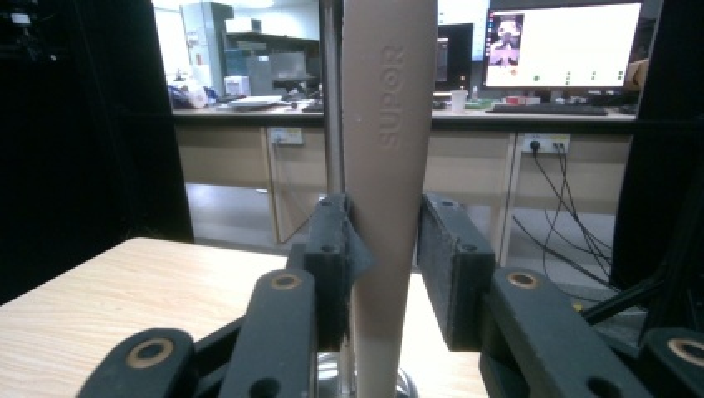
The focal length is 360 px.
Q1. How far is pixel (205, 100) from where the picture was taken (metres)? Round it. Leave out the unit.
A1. 2.2

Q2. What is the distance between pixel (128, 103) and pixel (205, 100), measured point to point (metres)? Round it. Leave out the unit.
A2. 0.7

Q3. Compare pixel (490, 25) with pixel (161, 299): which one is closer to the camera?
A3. pixel (161, 299)

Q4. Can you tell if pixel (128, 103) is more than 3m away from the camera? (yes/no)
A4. No

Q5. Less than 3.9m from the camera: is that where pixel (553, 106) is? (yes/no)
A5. Yes

